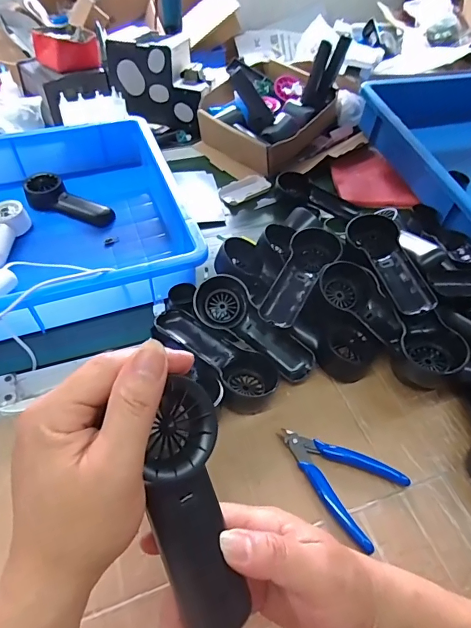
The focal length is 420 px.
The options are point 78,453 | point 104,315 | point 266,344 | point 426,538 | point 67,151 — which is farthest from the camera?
point 67,151

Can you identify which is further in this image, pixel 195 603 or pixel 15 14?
pixel 15 14

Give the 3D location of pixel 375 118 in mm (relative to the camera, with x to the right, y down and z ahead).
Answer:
(243, -339, 728)

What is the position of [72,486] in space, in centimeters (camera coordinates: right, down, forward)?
(-7.2, 7.5, 18.4)

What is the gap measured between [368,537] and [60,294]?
0.389 metres

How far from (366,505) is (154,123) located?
30.34 inches

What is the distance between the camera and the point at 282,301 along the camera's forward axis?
0.478 metres

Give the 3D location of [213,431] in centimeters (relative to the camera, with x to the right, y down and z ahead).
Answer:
(-1.2, 6.5, 23.4)

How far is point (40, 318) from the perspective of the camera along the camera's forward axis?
499 mm

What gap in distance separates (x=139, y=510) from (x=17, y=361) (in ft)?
1.114

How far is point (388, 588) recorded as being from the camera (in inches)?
10.22

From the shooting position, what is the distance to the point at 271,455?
1.332ft

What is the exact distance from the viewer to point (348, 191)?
722 mm

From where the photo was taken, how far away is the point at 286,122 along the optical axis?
2.396ft

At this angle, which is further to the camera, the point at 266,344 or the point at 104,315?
the point at 104,315

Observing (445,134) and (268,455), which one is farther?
(445,134)

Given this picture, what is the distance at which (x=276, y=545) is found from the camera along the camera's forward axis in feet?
0.766

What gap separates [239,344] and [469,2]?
110.4cm

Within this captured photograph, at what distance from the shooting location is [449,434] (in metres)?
0.430

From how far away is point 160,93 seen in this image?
80.4 cm

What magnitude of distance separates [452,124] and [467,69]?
205mm

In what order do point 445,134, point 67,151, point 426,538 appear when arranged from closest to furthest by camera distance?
point 426,538, point 67,151, point 445,134

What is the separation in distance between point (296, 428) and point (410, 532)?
13.2 centimetres
